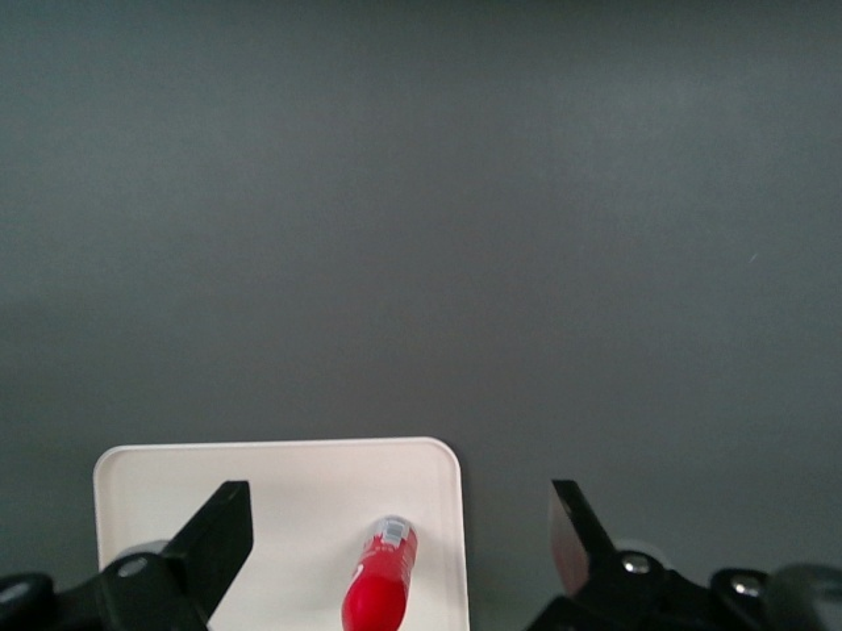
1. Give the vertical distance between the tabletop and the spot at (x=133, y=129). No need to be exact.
0 mm
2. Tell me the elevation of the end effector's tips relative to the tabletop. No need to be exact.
345 mm
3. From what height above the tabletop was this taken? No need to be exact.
496 mm
